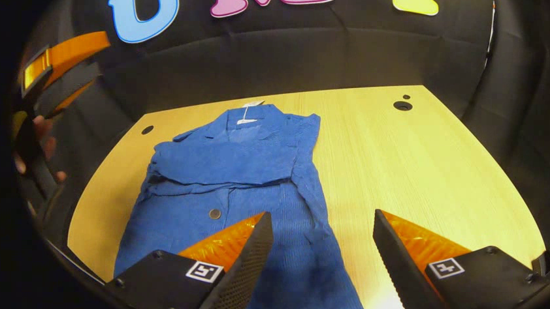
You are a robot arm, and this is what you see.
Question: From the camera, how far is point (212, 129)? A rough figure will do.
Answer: 0.57 meters

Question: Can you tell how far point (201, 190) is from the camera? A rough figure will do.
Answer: 0.37 meters

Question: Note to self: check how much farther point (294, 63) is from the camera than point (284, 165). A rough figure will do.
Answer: 0.21 meters

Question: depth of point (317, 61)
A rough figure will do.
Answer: 0.56 meters

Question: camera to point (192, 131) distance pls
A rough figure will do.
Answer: 0.59 meters

